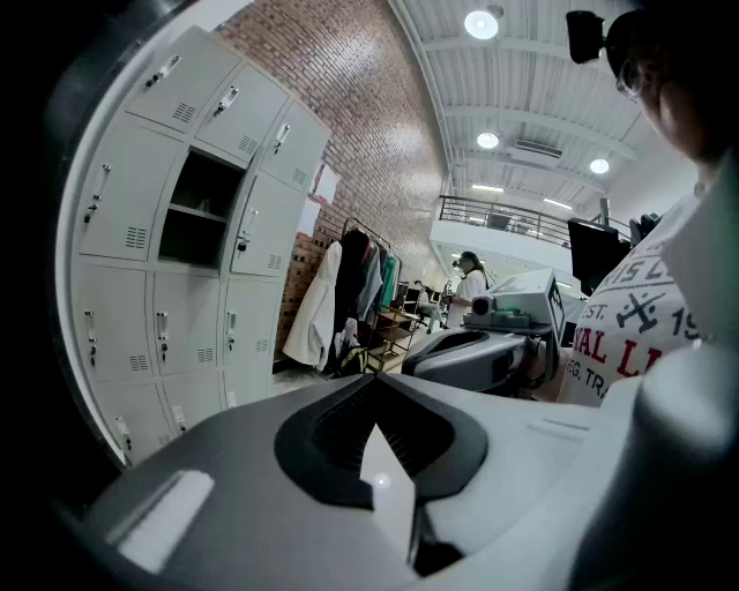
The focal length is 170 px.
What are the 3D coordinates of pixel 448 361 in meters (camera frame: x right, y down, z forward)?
(0.048, 0.042, 0.097)

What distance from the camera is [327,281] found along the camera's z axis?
4.428ft

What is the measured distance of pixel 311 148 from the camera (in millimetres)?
728

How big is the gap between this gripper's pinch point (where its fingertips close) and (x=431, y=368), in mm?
33

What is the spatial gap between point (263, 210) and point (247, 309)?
45.4cm

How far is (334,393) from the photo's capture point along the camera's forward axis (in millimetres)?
78

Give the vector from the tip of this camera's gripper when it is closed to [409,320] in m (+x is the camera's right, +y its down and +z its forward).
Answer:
(0.511, 0.299, 2.145)

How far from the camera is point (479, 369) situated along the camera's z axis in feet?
0.319

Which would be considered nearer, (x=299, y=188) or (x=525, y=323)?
(x=525, y=323)

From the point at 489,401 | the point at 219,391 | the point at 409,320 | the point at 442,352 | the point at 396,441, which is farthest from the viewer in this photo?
the point at 409,320

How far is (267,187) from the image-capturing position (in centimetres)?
62.9

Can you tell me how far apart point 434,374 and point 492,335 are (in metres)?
0.070

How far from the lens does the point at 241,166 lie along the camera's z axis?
20.01 inches

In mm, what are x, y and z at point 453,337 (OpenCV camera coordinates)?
(74, 39, 144)

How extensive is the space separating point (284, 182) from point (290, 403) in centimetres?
92.0

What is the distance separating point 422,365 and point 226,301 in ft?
2.690

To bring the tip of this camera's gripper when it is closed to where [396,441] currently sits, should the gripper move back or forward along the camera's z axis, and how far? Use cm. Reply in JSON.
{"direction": "back", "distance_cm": 2.7}

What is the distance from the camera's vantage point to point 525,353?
0.109 m

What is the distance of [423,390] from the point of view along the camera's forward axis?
79mm

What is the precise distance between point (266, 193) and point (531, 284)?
2.942 feet

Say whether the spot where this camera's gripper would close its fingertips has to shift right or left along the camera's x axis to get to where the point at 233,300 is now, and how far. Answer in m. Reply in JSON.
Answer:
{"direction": "left", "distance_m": 0.597}

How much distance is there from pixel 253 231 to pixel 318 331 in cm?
87.7

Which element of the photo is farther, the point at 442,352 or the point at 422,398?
the point at 442,352

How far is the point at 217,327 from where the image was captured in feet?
1.954

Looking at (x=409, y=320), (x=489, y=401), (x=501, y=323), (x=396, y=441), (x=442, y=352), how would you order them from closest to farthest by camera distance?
1. (x=489, y=401)
2. (x=396, y=441)
3. (x=442, y=352)
4. (x=501, y=323)
5. (x=409, y=320)

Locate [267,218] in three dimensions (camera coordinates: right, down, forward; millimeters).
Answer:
(-459, -336, 679)
